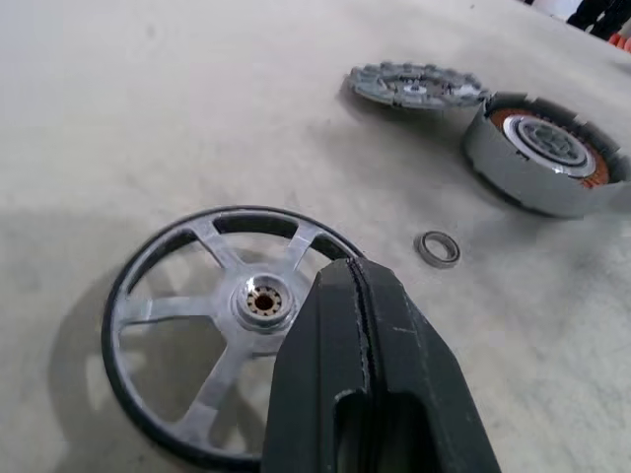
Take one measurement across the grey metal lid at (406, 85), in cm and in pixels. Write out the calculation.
True span: about 8.8 cm
Endpoints: (349, 83), (486, 89)
Apparent span = sqrt((486 - 349)^2 + (89 - 83)^2) = 137 px
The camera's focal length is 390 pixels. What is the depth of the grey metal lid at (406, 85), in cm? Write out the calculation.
Depth = focal length * true span / apparent span = 390 * 8.8 / 137 = 25.1 cm
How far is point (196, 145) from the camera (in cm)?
19.3
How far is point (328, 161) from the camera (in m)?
0.206
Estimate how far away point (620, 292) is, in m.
0.191
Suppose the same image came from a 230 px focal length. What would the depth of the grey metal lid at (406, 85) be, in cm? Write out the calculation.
Depth = focal length * true span / apparent span = 230 * 8.8 / 137 = 14.8 cm
